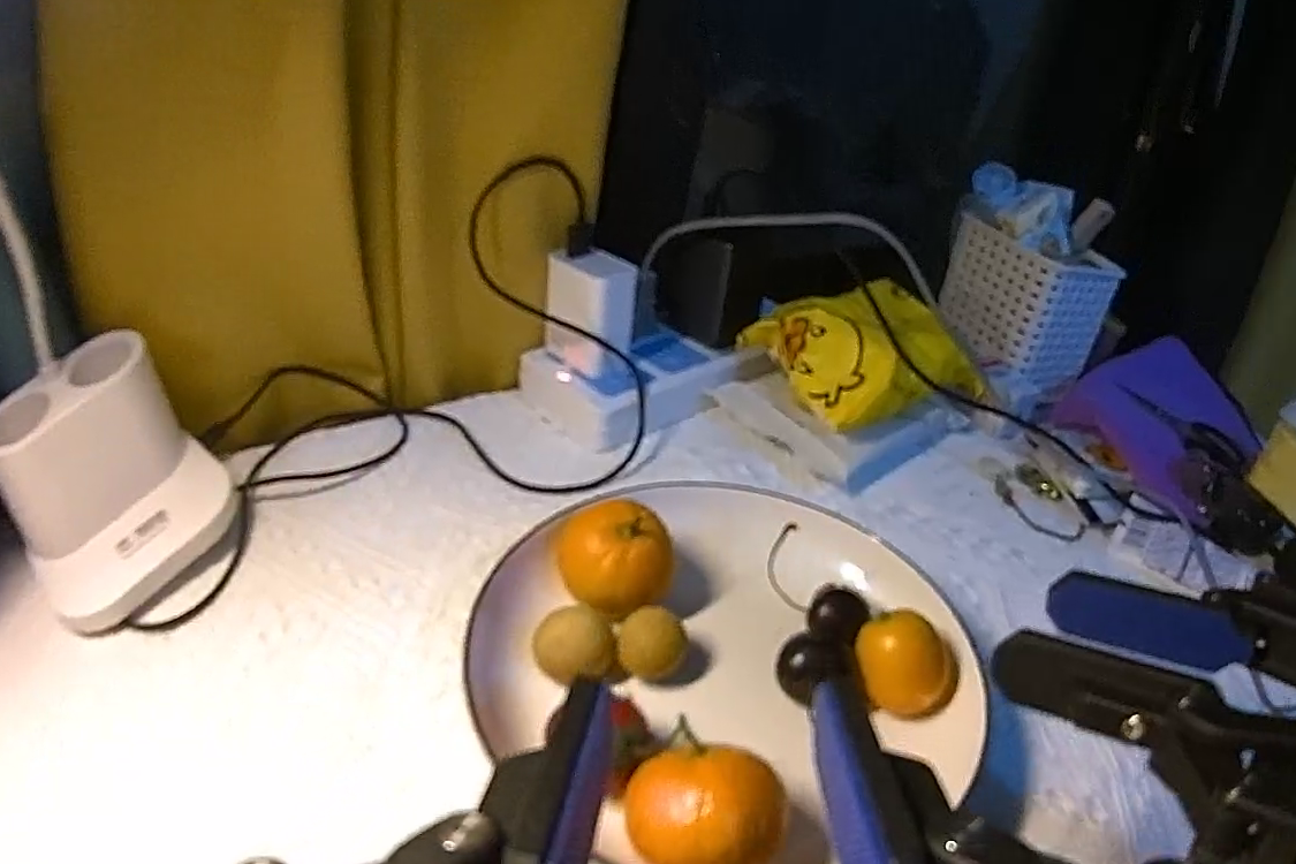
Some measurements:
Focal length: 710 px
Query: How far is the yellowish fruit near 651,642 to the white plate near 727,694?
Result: 3.6 cm.
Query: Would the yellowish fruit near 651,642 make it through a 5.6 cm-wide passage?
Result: Yes.
